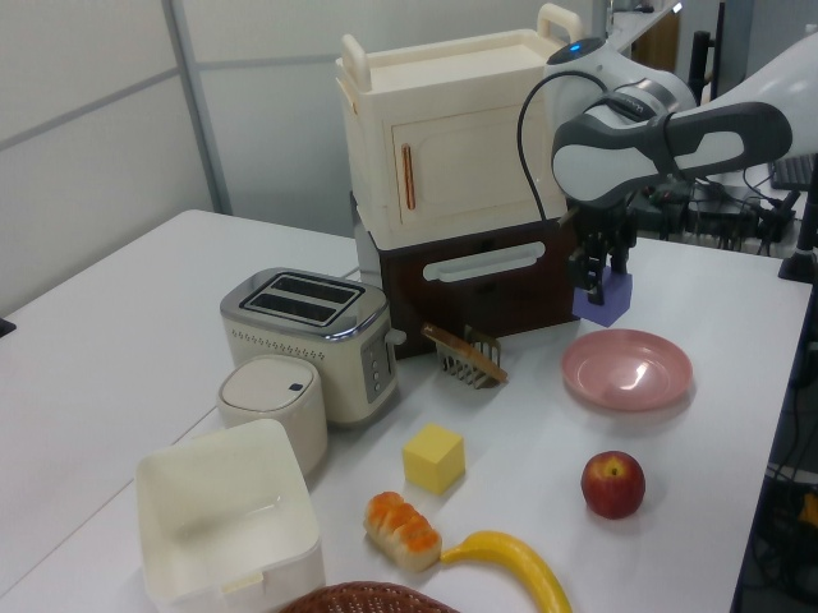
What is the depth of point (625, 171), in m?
0.787
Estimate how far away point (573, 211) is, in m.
1.007
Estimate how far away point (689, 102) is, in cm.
84.7
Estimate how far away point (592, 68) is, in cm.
86.9
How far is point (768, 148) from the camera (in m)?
0.685
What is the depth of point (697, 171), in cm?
73.9
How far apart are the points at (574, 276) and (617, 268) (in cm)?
9.7
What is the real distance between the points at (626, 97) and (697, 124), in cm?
13.7
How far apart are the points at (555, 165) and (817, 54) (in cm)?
27.0
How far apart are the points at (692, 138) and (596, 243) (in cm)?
31.4
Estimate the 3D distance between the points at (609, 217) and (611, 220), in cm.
0.6
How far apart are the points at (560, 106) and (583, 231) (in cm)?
18.1
